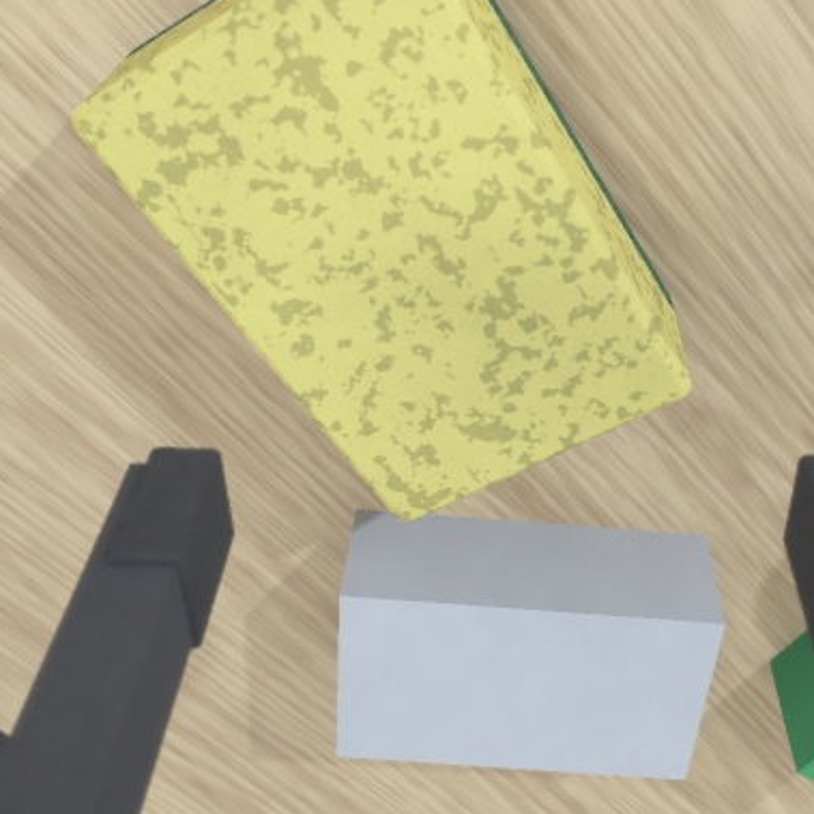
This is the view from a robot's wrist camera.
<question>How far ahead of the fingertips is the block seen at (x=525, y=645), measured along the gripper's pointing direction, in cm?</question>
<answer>7.3</answer>
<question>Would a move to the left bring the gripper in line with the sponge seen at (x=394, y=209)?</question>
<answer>yes</answer>
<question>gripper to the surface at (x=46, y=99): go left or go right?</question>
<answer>left</answer>
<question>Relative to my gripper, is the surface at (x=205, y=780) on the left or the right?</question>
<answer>left</answer>
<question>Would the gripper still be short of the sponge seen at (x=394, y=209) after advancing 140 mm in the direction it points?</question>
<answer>no</answer>
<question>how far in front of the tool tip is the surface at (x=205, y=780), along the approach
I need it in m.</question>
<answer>0.097</answer>
